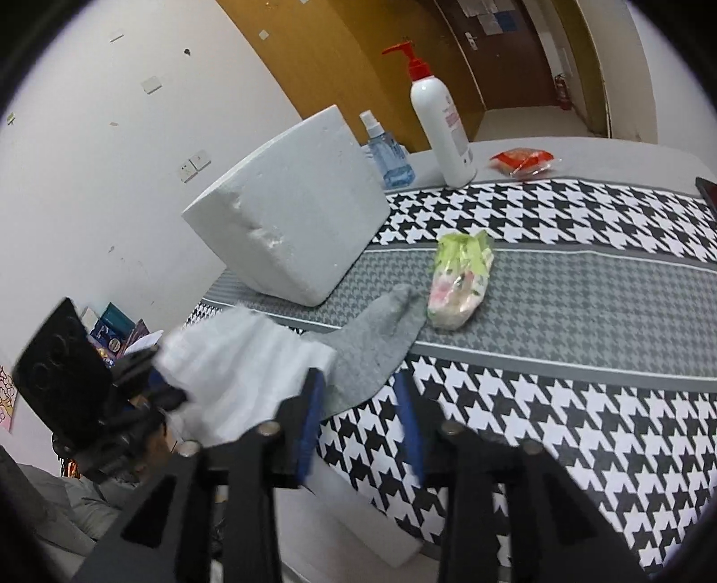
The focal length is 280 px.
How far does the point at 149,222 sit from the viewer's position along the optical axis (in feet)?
2.869

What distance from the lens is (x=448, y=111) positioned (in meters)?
0.248

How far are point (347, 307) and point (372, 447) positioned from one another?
141mm

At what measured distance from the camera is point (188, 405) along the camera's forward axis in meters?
0.128

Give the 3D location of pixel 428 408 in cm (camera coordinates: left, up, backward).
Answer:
(-2.5, -3.7, -9.0)

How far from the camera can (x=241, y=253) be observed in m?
0.275

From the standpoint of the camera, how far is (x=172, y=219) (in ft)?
3.134

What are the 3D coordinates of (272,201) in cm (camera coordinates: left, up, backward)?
(7.6, 9.1, -22.1)

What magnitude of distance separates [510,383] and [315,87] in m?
1.645

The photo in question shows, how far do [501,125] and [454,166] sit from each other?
287.3 cm

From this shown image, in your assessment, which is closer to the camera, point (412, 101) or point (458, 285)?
point (458, 285)

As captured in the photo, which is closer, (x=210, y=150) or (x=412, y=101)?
(x=412, y=101)

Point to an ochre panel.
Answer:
[341,58]

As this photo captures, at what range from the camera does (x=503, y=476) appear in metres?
0.063

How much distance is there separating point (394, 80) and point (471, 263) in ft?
4.860

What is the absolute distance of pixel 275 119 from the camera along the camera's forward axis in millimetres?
1247

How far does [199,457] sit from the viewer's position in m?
0.063

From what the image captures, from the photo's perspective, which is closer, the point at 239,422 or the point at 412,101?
the point at 239,422
